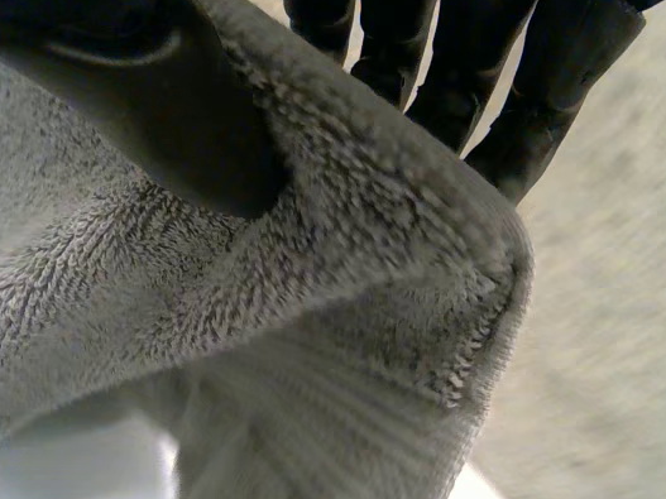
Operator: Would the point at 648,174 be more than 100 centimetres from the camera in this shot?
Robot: Nope.
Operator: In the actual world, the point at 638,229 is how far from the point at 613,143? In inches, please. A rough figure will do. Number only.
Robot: 4
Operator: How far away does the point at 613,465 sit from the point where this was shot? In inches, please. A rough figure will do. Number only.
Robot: 23
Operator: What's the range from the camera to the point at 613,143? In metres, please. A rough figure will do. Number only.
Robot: 0.57
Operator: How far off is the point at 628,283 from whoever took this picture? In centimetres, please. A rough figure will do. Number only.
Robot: 57
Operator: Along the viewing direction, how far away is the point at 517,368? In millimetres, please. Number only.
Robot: 619
